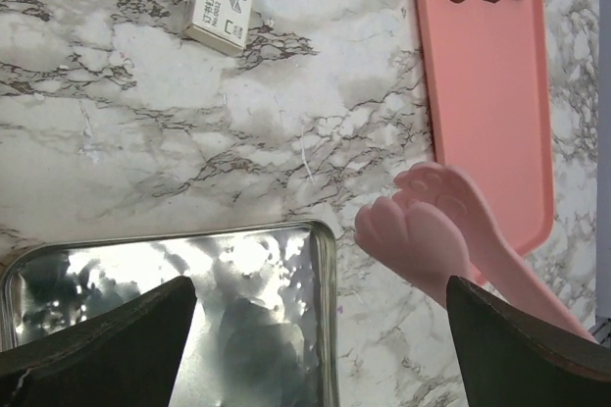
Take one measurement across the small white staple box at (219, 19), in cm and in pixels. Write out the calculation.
True span: about 3.3 cm
Edge pixels: (186, 14), (248, 24)
Span in pixels = sqrt((248 - 186)^2 + (24 - 14)^2) = 63 px
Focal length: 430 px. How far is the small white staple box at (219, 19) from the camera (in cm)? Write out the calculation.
Depth = focal length * true span / span in pixels = 430 * 3.3 / 63 = 22.5 cm
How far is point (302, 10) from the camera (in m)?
0.275
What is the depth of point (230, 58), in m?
0.245
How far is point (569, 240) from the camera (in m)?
0.605
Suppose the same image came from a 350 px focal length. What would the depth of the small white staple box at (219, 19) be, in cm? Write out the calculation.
Depth = focal length * true span / span in pixels = 350 * 3.3 / 63 = 18.3 cm
